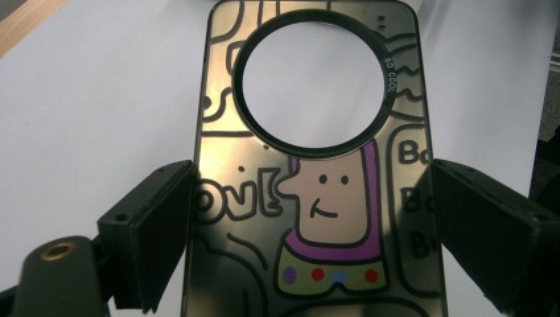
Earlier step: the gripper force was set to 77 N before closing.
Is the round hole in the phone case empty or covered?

Empty

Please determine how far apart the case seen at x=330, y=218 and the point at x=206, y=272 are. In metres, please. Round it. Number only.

0.04

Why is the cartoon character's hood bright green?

The hood isn't green; it is purple.

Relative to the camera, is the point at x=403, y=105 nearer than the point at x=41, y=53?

yep

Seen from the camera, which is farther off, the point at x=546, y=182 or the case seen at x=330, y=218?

point at x=546, y=182

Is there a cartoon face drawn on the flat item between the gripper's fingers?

Yes, a cartoon face is drawn on it.

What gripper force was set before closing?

The gripper force was set to 77 N.

